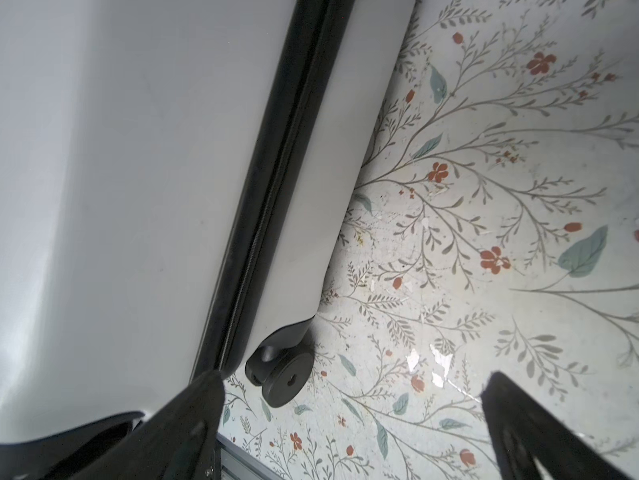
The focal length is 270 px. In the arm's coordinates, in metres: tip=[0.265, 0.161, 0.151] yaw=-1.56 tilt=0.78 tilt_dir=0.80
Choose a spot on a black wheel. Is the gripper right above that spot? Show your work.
Black wheel: at (286, 379)
Spot straight below the gripper: (455, 310)
Error right in the picture ≈ -0.155 m
Error up in the picture ≈ -0.073 m
Picture right, in the arm's axes = (cos(yaw), sin(yaw)) = (cos(-1.56), sin(-1.56)) = (0.011, -1.000)
Picture up, in the arm's axes = (-sin(yaw), cos(yaw)) = (1.000, 0.011)
Move = error right · picture right + error up · picture up = -0.155 · (0.011, -1.000) + (-0.073) · (1.000, 0.011) = (-0.075, 0.154) m
New position = tip + move = (0.265, 0.161) + (-0.075, 0.154) = (0.190, 0.315) m
Distance to move = √((-0.075)² + 0.154²) = 0.171 m
Lined up (within 0.02 m)? 0.171 ≥ 0.02, so no
